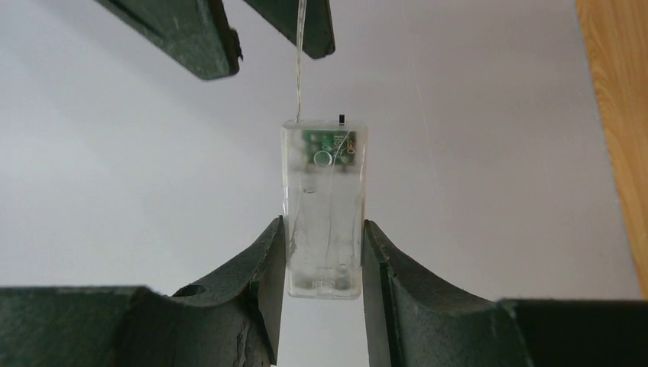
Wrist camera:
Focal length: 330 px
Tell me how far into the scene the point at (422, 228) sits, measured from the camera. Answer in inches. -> 17.0 in.
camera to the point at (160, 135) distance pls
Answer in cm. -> 44.7 cm.
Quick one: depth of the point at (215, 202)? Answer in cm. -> 43.9 cm.
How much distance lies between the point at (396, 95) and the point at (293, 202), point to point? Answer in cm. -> 34.5 cm.
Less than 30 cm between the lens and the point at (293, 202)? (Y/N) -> Y.
